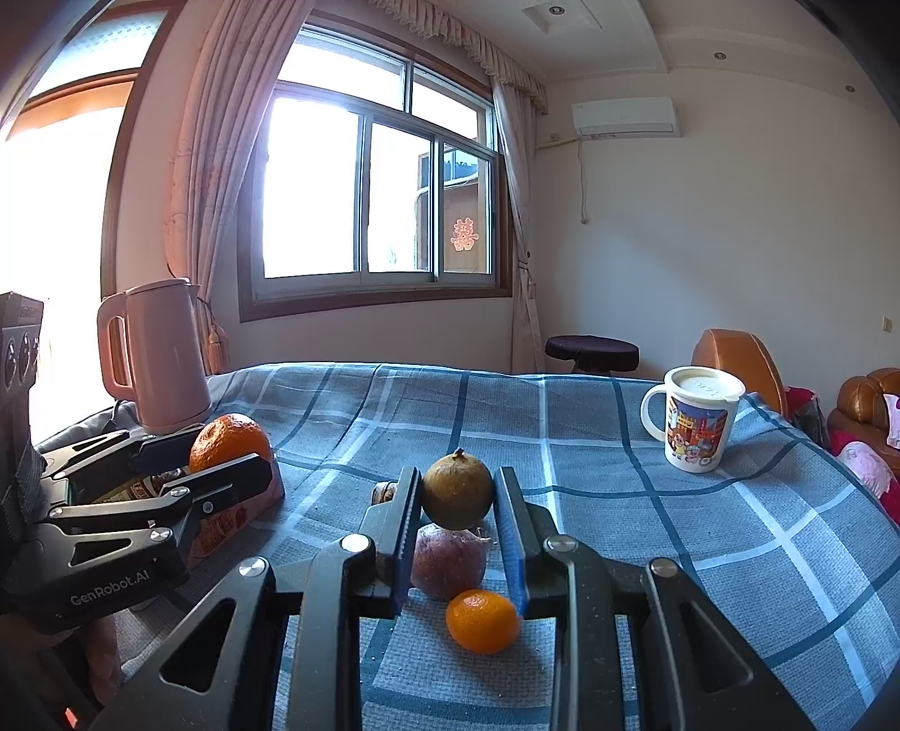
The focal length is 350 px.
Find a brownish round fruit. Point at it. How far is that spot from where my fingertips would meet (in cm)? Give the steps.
Where the fingertips would meet: pixel (456, 482), depth ≈ 12.9 cm
Brownish round fruit: pixel (457, 486), depth ≈ 11.0 cm
Ahead = object depth − fingertip depth = 11.0 − 12.9 = -1.9 cm
Right of the fingertips ≈ 0.0 cm
Down from the fingertips ≈ -0.4 cm
Distance = √(ahead² + right² + down²) = √((-1.9)² + 0.0² + (-0.4)²) = 1.9 cm
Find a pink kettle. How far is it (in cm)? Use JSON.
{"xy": [163, 374], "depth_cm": 38.2}
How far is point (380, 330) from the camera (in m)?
1.618
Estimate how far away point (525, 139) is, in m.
2.047
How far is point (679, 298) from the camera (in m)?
1.904
